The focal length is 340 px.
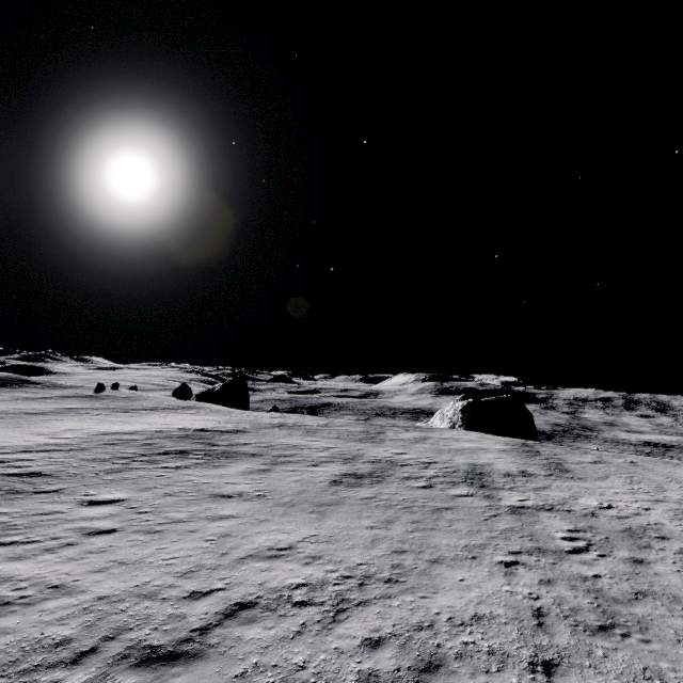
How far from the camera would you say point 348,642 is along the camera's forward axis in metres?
6.77

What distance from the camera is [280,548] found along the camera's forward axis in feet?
34.7

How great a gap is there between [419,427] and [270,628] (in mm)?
38933

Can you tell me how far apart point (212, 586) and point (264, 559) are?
68.4 inches

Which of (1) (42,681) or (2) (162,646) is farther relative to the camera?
(2) (162,646)

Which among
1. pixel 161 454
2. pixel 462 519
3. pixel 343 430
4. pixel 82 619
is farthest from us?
pixel 343 430

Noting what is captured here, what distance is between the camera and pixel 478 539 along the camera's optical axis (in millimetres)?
12148

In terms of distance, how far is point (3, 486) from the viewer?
14523 millimetres

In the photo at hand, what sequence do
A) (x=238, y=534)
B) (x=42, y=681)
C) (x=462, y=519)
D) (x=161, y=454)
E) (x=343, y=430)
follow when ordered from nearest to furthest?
(x=42, y=681) → (x=238, y=534) → (x=462, y=519) → (x=161, y=454) → (x=343, y=430)

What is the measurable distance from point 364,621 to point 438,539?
17.8 feet

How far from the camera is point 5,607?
23.6ft

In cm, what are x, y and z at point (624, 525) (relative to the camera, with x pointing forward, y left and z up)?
(1436, -1191, -774)

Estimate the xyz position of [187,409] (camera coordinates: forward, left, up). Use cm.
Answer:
(4756, 2148, -944)

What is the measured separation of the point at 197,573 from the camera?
29.2 ft

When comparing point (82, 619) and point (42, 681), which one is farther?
point (82, 619)

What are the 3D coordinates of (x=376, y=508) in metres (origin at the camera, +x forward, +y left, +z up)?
(14.73, -1.50, -7.20)

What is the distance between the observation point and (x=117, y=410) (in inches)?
1649

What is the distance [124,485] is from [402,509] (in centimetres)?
1269

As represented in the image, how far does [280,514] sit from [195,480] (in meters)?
6.12

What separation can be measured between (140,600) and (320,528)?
5.98 metres

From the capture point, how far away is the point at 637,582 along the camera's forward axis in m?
9.84

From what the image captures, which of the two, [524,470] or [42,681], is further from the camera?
[524,470]

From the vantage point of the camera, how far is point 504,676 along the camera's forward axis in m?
6.20
